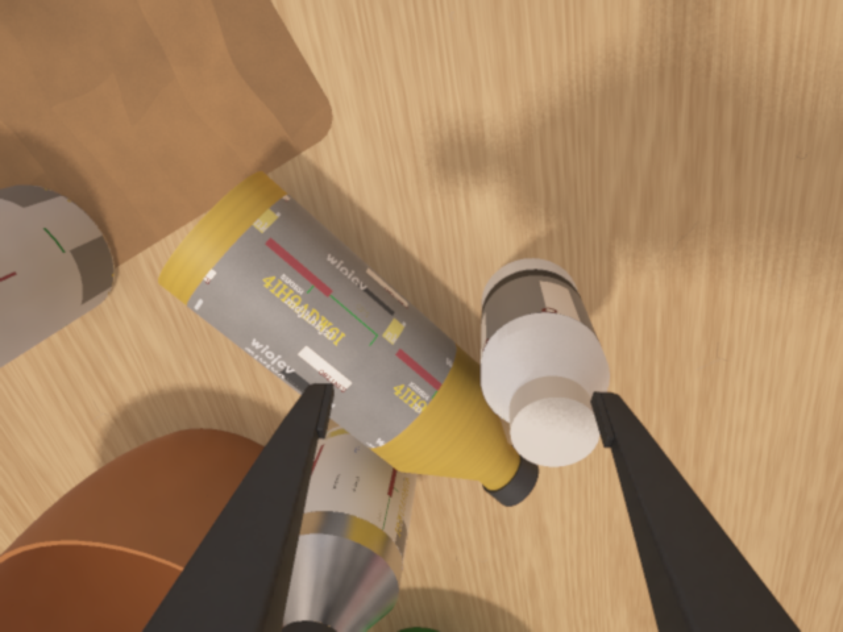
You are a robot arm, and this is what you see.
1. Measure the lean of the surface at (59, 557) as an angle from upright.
8°
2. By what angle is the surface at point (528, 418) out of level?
0°
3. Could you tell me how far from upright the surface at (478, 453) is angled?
52°
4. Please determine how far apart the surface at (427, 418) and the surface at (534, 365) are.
6 centimetres
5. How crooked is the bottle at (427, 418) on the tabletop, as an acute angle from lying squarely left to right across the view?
43°
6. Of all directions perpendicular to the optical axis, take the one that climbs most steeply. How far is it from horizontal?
27°
